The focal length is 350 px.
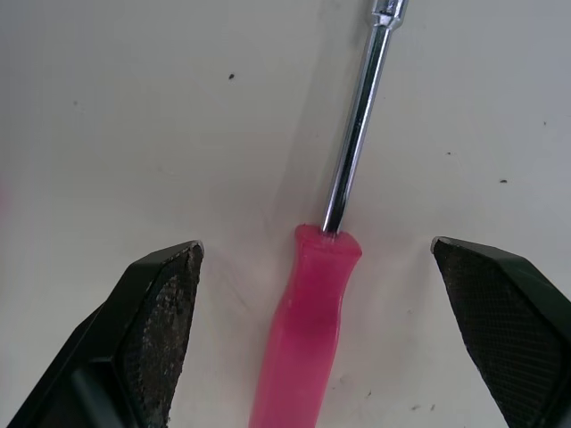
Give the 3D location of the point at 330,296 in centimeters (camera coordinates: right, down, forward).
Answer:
(1.2, 2.3, 9.9)

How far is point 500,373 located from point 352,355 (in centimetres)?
4.8

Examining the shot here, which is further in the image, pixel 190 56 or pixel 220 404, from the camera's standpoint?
pixel 220 404

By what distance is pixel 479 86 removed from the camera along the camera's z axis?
9.2 cm

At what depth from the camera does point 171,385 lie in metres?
0.076

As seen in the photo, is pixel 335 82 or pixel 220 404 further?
pixel 220 404

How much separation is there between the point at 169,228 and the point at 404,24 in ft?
0.276

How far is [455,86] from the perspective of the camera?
92 millimetres

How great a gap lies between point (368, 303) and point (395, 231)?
0.024m

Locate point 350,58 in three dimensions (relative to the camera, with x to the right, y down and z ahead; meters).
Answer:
(0.016, -0.041, 0.089)

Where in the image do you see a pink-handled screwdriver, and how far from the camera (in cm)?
[309,331], 10.2 cm

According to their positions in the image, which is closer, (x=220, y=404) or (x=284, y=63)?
(x=284, y=63)

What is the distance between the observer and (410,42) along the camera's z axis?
88mm

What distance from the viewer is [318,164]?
97 millimetres

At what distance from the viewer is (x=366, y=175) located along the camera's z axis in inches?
3.85

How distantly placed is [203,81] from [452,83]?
66mm

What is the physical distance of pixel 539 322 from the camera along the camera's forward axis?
0.062 metres

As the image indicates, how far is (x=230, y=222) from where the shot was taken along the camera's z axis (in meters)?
0.102
